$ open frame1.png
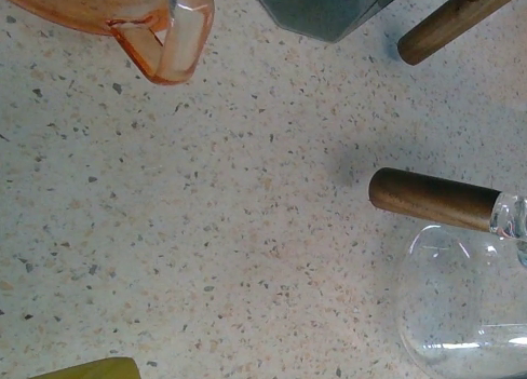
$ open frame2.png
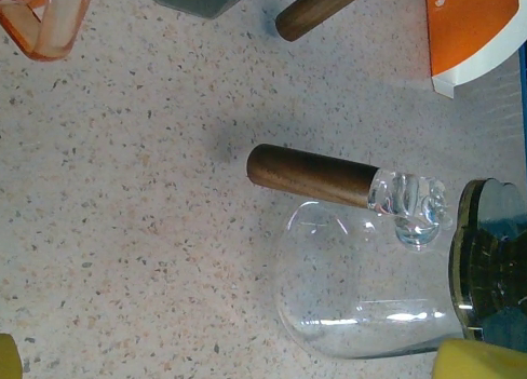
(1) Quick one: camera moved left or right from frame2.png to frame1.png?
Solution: Left
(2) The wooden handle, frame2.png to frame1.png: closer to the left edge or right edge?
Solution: Right edge
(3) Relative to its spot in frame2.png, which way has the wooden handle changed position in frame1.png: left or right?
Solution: Right
